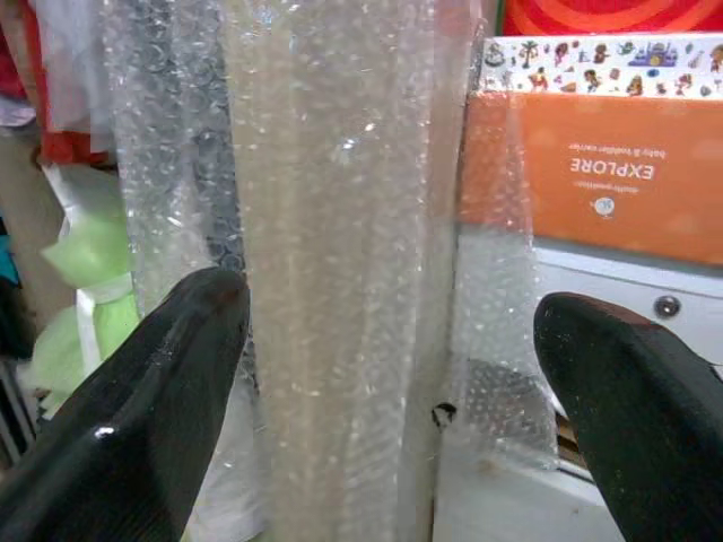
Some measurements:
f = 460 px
Q1. I'm trying to tell which is farther from the camera, the spot at pixel (458, 351) or the spot at pixel (97, 228).
A. the spot at pixel (97, 228) B. the spot at pixel (458, 351)
A1. A

Q2. Is the spot at pixel (597, 398) more than 6.9 in from where the picture was taken?
A. No B. Yes
A2. A

Q3. At what distance from the camera does the spot at pixel (592, 454) appear?
A. 3 in B. 5 in
A3. A

Q4. Need depth of the spot at pixel (560, 209) from the camera.
A. 17 in B. 11 in
A4. A

Q5. Estimate how far from the lens the spot at pixel (530, 248) is.
A. 28 in B. 18 in C. 44 in
A5. B

Q6. Tell me the distance between the camera and the spot at pixel (574, 47).
A. 17 in B. 3 in C. 9 in D. 5 in
A6. A

